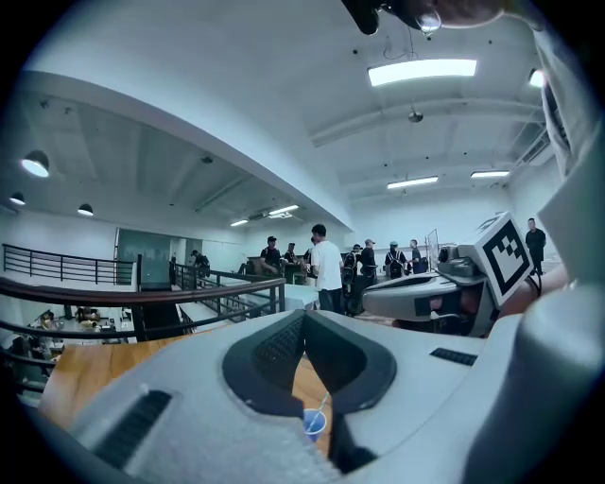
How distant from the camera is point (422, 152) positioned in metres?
2.514

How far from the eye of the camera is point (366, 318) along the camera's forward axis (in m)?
2.637

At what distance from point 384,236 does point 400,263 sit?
1.616 m

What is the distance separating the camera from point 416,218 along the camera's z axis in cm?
382.4

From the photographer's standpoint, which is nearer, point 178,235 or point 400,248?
point 400,248

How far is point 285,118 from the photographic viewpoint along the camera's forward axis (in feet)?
5.978

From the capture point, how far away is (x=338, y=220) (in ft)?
11.536

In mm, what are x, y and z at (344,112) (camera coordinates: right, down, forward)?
(727, -2241, 1947)

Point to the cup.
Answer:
(315, 423)

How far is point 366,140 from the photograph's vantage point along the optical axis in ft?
8.243

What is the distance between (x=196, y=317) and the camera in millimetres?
2519

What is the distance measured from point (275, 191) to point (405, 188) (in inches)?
163.18

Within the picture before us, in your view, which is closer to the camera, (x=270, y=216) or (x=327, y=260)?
(x=327, y=260)

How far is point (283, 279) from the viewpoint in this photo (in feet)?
5.326

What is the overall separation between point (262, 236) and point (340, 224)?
4.191 metres

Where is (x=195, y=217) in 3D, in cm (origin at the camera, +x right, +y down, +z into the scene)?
(-464.8, -95.2, 527.6)

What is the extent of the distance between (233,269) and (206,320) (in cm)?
599.6

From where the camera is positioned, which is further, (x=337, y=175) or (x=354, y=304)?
(x=337, y=175)
